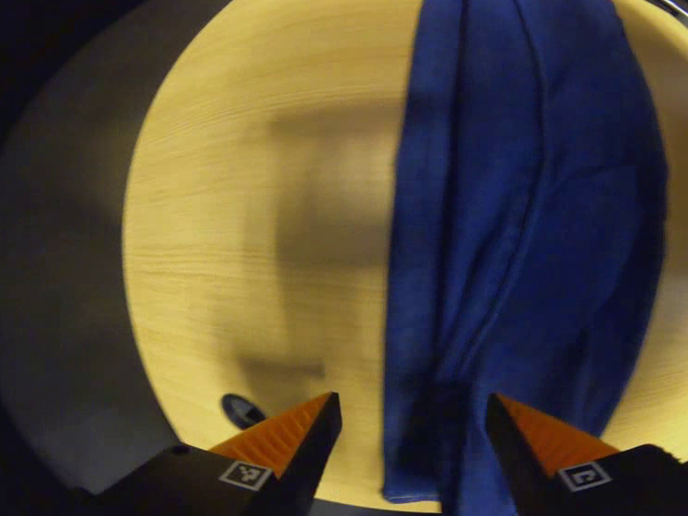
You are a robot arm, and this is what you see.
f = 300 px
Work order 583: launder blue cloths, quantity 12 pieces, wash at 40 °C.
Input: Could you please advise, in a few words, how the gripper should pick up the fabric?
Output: Pinch a raised fold gently
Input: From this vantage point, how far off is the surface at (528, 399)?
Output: about 14.9 cm
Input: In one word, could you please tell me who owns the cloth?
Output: Unknown
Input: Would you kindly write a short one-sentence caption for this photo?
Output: A gripper with orange-lined fingers reaches toward a rumpled blue cloth on a light wooden surface.
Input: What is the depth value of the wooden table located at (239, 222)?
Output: about 21.3 cm
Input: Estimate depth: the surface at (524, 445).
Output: about 7.4 cm
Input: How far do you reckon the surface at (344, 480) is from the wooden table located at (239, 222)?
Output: about 30.2 cm
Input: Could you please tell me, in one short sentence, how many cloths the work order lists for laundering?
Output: The work order lists 12 pieces.
